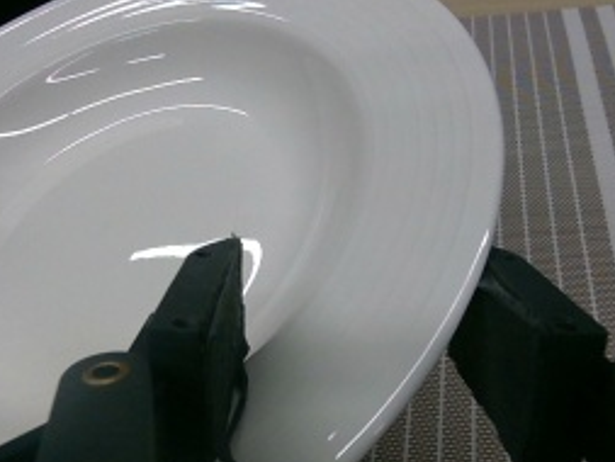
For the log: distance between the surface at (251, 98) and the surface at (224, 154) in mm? 21mm
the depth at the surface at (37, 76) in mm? 191mm
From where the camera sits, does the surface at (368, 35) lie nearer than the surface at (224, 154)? Yes
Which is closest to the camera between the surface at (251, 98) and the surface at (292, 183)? The surface at (292, 183)
